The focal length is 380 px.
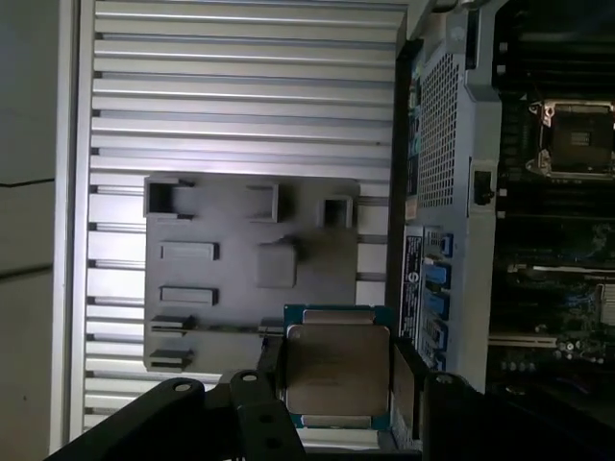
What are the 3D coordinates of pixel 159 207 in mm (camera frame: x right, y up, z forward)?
(-147, 27, 374)

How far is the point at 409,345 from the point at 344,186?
0.255m

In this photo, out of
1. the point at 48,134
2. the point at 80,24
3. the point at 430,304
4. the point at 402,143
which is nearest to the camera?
the point at 430,304

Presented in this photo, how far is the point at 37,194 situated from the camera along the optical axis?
1253mm

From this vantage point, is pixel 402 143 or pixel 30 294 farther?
pixel 30 294

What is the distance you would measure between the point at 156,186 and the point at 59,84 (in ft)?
0.531

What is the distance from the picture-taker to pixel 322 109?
389 millimetres

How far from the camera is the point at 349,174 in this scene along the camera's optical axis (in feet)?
1.283

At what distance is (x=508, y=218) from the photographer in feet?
1.202

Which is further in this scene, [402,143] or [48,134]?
[48,134]

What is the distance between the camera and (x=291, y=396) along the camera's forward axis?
0.158m

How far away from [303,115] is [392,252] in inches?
6.54

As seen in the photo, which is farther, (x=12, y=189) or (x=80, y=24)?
(x=12, y=189)

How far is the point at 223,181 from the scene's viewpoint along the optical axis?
15.36 inches

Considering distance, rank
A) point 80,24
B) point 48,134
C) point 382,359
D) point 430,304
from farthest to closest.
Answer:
point 48,134, point 80,24, point 430,304, point 382,359

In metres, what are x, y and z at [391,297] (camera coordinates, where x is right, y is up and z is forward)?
(0.083, -0.062, 0.380)

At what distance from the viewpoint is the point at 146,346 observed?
15.54 inches

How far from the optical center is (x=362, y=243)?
1.293 feet

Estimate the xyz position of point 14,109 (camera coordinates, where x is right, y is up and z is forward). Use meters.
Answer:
(-0.973, 0.418, 1.245)

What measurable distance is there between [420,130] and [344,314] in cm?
22.7

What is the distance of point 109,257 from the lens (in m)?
0.401

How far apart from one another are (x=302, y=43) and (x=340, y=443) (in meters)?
0.417

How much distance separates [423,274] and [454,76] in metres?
0.187
